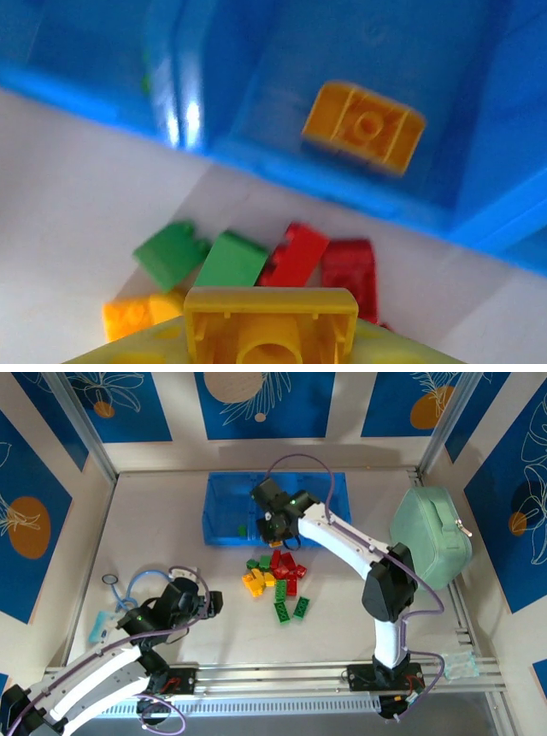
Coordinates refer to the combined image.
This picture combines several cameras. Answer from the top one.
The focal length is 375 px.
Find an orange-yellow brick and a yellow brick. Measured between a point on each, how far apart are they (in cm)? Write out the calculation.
Orange-yellow brick: pixel (364, 127), depth ≈ 20.2 cm
Yellow brick: pixel (270, 338), depth ≈ 7.2 cm
Gap in the image plane ≈ 8.6 cm
Depth gap = 20.2 - 7.2 = 13.0 cm
Straight-line distance = sqrt(gap in the image plane^2 + depth gap^2) = sqrt(8.6^2 + 13.0^2) = 15.6 cm
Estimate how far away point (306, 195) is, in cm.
24.5
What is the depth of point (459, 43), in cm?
23.4
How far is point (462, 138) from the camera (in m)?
0.208
